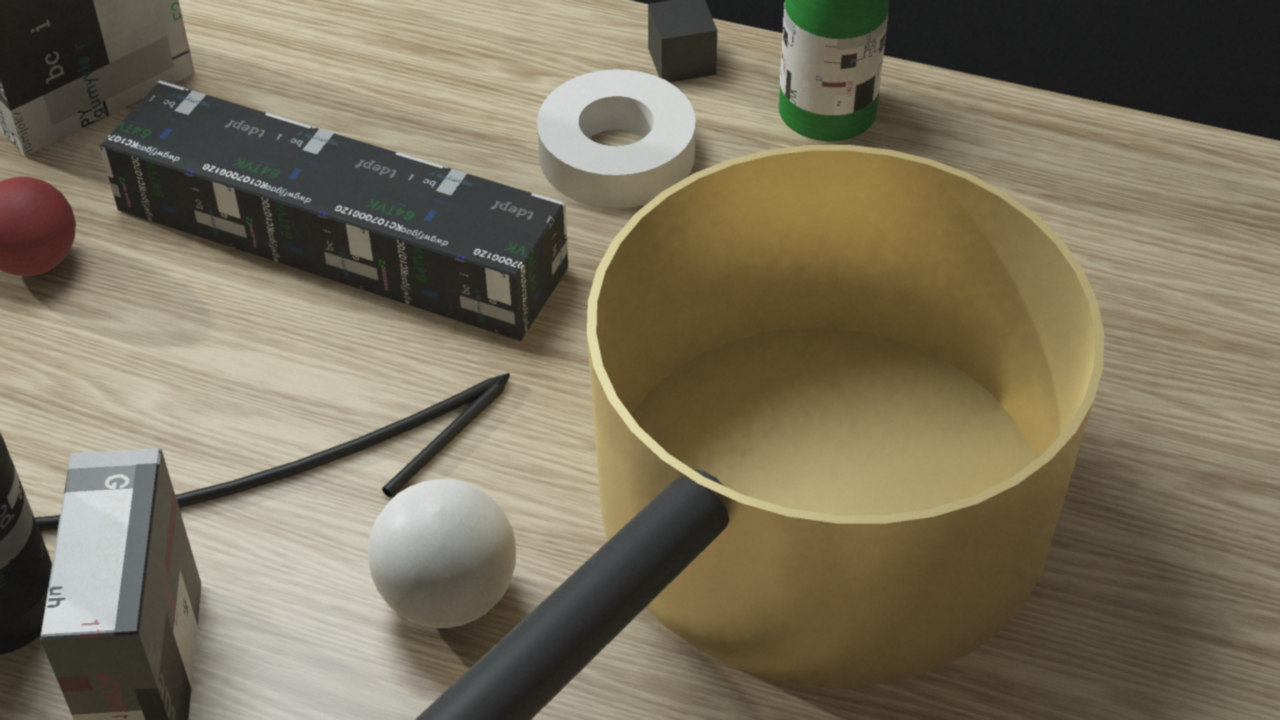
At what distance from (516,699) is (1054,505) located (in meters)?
0.207

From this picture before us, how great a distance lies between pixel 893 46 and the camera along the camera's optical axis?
4.106 feet

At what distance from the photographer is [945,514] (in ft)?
1.949

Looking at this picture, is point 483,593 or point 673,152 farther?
point 673,152

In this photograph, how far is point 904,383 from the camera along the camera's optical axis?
0.749 m

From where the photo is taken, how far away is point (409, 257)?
760mm

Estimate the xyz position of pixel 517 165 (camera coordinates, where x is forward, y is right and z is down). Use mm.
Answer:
(837, -52, -83)

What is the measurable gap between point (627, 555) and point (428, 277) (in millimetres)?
224

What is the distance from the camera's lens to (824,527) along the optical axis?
0.594 metres

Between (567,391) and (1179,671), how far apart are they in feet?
0.809

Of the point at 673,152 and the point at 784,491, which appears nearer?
the point at 784,491

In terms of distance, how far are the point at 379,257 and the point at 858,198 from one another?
19.0 centimetres

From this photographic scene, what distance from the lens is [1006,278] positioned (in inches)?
27.72

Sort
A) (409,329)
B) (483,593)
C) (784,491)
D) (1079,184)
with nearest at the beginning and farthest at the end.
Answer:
(483,593) → (784,491) → (409,329) → (1079,184)

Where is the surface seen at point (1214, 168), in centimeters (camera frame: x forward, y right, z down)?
(83.4, 24.4, -8.1)

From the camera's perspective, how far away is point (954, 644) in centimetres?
66.0

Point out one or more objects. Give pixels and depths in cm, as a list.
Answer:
- ball [442,553]: 64.5 cm

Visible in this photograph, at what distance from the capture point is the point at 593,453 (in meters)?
0.732
